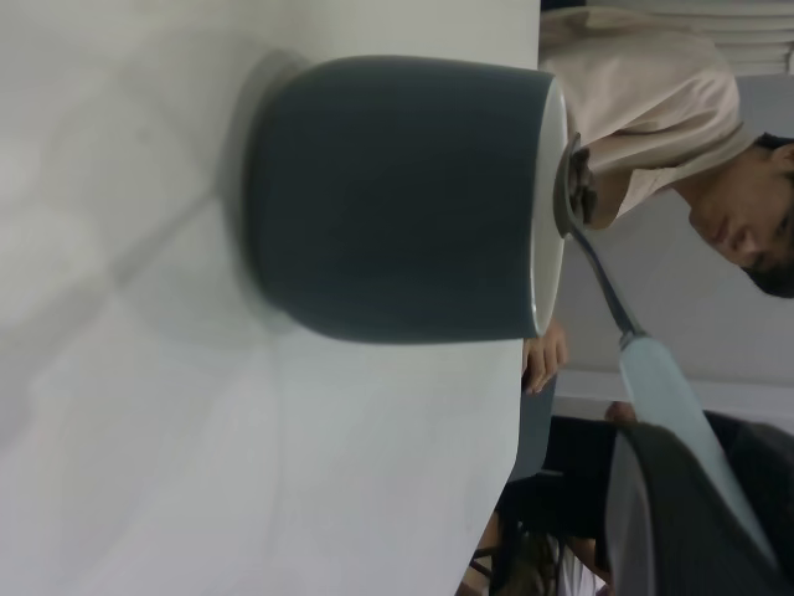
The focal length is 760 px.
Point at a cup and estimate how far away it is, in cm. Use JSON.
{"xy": [398, 212], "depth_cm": 22.3}
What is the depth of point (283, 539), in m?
0.284
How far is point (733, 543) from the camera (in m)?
0.089
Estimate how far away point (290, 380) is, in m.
0.279
